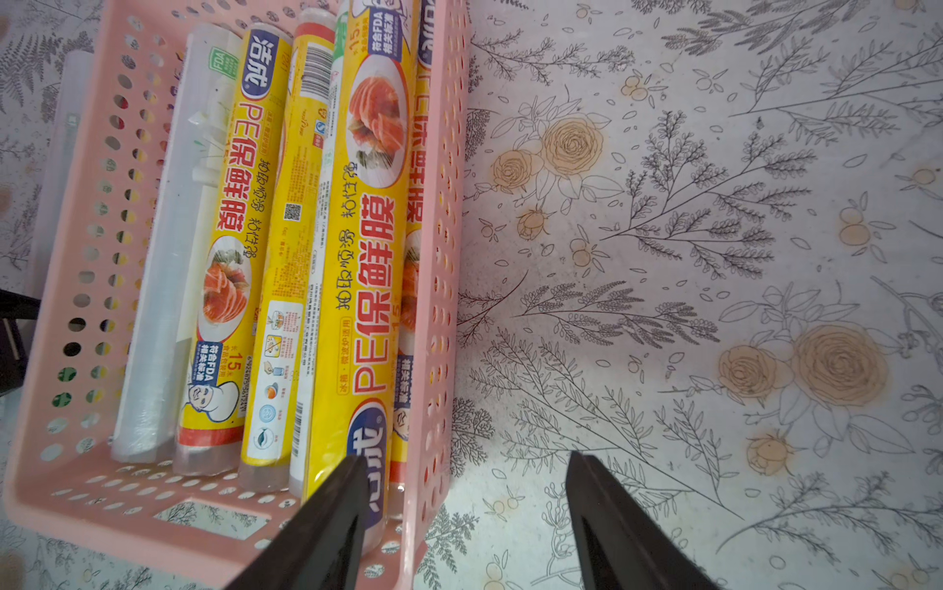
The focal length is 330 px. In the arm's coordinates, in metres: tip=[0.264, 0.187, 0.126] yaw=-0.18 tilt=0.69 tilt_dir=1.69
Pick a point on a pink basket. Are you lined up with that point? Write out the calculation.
Pink basket: at (442, 256)
Going straight down, the gripper lands at: (511, 417)
Offset right in the picture ≈ -0.028 m
Offset up in the picture ≈ 0.082 m
Picture right, in the arm's axes = (cos(yaw), sin(yaw)) = (cos(-0.18), sin(-0.18)) = (0.984, -0.179)
Picture up, in the arm's axes = (-sin(yaw), cos(yaw)) = (0.179, 0.984)
Move = offset right × picture right + offset up × picture up = -0.028 × (0.984, -0.179) + 0.082 × (0.179, 0.984) = (-0.013, 0.086) m
Goal = tip + move = (0.264, 0.187) + (-0.013, 0.086) = (0.251, 0.273) m
Distance to move = √((-0.013)² + 0.086²) = 0.087 m
Lined up (within 0.02 m)? 0.087 ≥ 0.02, so no
